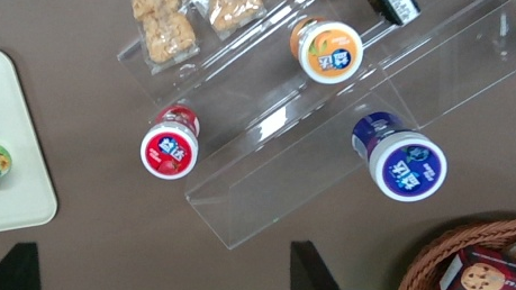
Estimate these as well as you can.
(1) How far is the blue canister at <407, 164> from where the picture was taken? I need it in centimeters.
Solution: 34.0 cm
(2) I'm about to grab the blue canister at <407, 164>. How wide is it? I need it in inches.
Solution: 2.0 in
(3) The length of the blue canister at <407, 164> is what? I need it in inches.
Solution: 3.5 in
